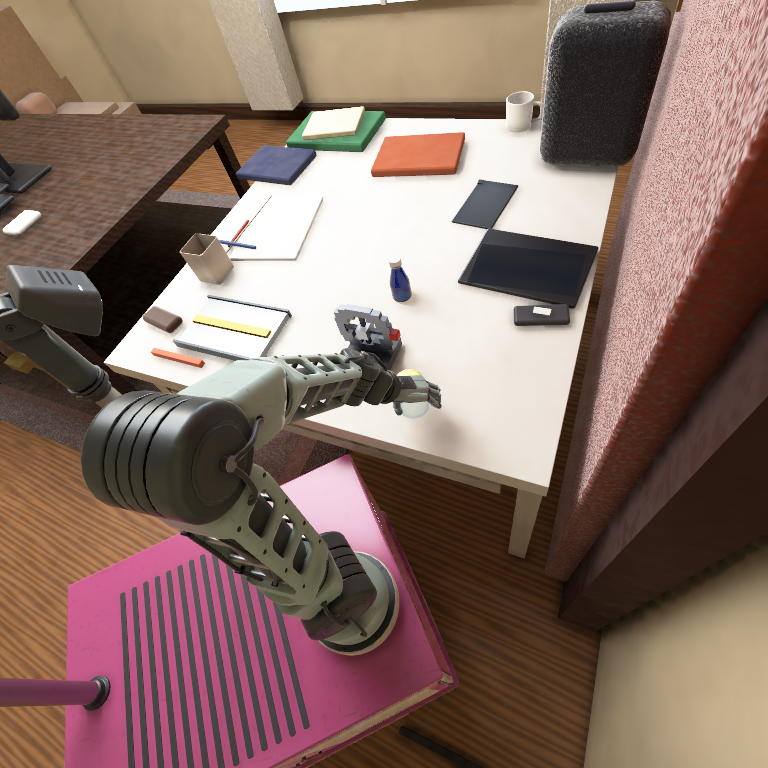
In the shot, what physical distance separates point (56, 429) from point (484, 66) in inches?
126.08

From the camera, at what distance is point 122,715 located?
2.974 ft

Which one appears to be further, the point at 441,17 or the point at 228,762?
the point at 441,17

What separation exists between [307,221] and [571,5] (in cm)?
192.3

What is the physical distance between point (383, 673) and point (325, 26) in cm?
364.2

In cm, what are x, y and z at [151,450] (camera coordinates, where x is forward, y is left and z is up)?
(36.0, 18.5, -5.3)

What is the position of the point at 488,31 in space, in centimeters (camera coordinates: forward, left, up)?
(269.1, -62.0, 209.2)

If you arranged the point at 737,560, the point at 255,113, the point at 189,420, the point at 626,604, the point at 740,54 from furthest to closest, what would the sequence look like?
the point at 255,113
the point at 626,604
the point at 737,560
the point at 740,54
the point at 189,420

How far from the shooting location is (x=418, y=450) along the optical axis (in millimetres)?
980

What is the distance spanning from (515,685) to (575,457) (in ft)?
2.28

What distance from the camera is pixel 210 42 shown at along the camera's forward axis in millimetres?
3396

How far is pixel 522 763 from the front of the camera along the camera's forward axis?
1.22m

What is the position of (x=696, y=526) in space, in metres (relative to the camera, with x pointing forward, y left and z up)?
(0.574, -0.396, -0.180)

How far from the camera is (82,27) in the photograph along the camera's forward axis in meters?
3.67

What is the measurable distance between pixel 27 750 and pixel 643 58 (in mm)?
2693

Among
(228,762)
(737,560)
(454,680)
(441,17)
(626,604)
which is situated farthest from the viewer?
(441,17)

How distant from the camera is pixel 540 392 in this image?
1004 mm

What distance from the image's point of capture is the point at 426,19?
275.8cm

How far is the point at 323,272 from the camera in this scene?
1.37 meters

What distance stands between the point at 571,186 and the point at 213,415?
1.37 metres

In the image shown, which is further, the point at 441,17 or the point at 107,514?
the point at 441,17

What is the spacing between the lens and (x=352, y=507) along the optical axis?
106.2 cm

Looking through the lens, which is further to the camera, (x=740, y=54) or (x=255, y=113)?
(x=255, y=113)
